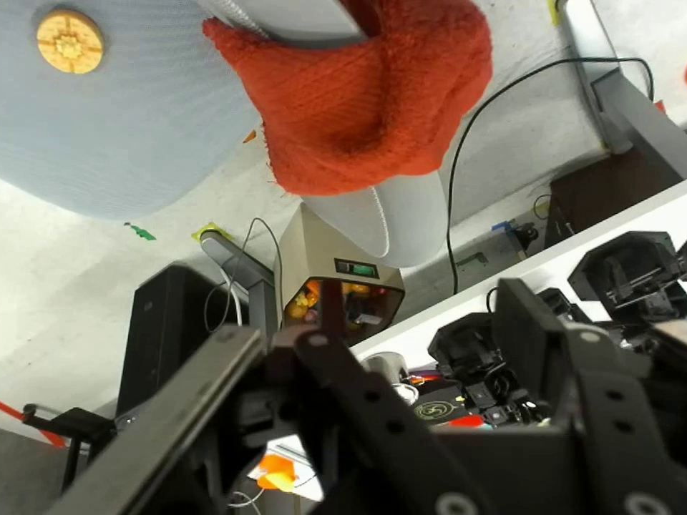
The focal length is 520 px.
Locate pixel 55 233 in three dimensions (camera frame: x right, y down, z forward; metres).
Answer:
(-0.814, -0.068, 1.470)

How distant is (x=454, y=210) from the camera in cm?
153.1

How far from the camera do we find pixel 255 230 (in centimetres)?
153.6

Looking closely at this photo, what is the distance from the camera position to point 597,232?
760 millimetres

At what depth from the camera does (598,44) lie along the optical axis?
120.0 cm

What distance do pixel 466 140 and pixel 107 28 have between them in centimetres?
94.0

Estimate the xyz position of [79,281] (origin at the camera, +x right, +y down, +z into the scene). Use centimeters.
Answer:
(-81.8, 7.4, 161.4)

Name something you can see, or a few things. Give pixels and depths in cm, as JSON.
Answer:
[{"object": "grey-blue seat", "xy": [148, 136], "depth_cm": 75.7}, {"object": "backrest", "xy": [416, 222], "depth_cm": 34.0}, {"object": "cloth", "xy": [370, 107], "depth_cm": 26.1}]

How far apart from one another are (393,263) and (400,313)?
1.196 metres

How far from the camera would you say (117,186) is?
81.6 centimetres

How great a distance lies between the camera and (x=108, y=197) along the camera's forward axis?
831mm

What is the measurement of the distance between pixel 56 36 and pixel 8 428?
2.106 metres

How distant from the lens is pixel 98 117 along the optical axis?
727 mm

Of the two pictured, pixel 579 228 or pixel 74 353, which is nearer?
pixel 579 228

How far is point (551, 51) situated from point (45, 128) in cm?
106.3

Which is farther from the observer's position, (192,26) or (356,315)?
(356,315)

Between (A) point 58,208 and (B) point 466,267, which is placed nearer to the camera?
(A) point 58,208

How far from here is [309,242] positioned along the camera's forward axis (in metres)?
1.379
